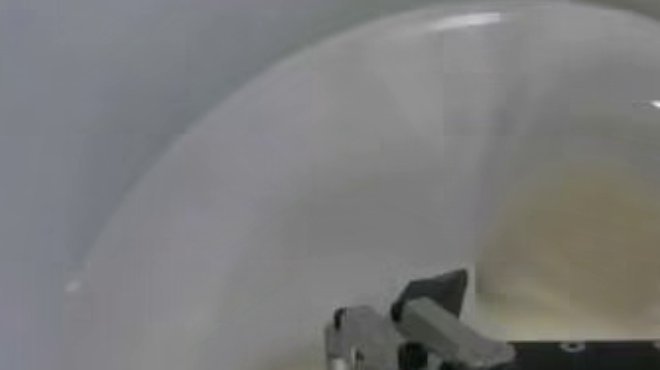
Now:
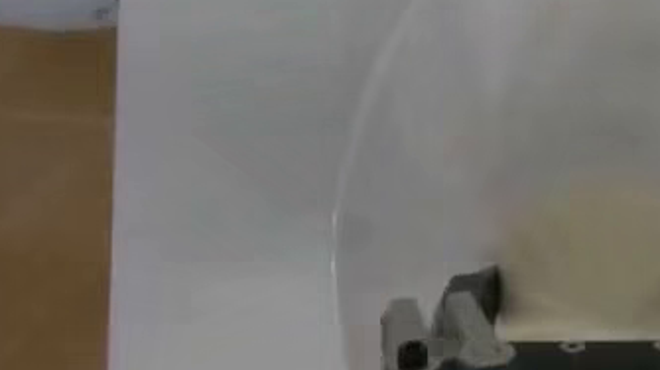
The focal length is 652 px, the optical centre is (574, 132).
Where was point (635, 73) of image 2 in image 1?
[393, 248]
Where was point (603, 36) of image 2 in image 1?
[360, 211]
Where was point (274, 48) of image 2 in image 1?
[4, 207]
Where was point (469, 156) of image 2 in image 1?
[207, 330]
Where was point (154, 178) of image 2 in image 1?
out of view
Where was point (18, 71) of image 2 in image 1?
out of view
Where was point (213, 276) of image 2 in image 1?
out of view
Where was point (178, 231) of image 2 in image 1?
out of view
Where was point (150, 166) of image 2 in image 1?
out of view
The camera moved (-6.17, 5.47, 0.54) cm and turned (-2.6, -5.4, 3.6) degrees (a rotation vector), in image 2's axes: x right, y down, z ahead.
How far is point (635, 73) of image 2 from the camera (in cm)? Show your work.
Match in image 1: (393, 248)
Lens distortion: small
Corrected for the turn = (393, 248) rotated by (2.6, 5.4, -3.6) degrees = (465, 225)
Parallax in x = 465 − 635 = -170 px
Pixels from centre = 465 − 574 = -109 px
Depth = (focal length × move right − pixels from centre × move ahead) / parallax = (652 × (-6.17) − (-109) × 0.54) / (-170) = (-4022.84 − (-58.86)) / (-170) = -3963.98 / (-170) = 23.3 cm
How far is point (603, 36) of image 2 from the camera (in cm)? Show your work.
Match in image 1: (360, 211)
Lens distortion: small
Corrected for the turn = (360, 211) rotated by (2.6, 5.4, -3.6) degrees = (431, 190)
Parallax in x = 431 − 603 = -172 px
Pixels from centre = 431 − 574 = -143 px
Depth = (focal length × move right − pixels from centre × move ahead) / parallax = (652 × (-6.17) − (-143) × 0.54) / (-172) = (-4022.84 − (-77.22)) / (-172) = -3945.62 / (-172) = 22.9 cm
